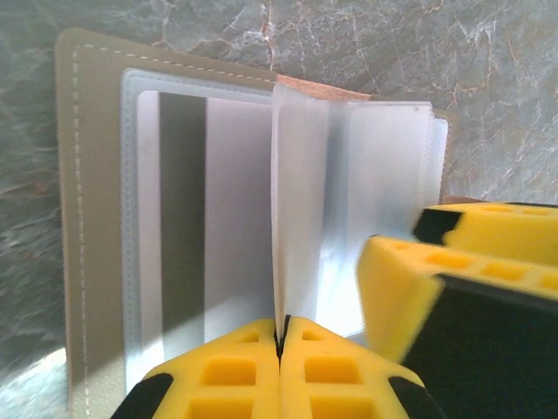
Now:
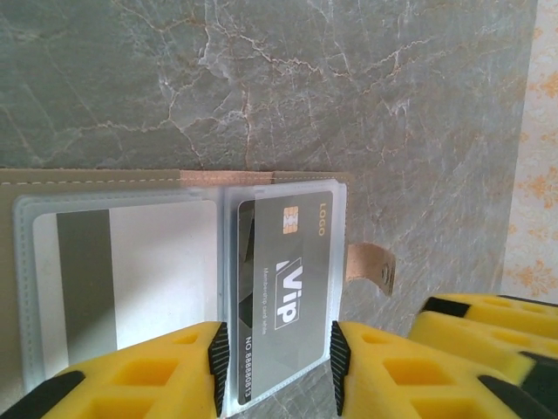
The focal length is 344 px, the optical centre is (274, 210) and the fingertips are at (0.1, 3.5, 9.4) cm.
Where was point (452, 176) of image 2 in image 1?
[550, 125]
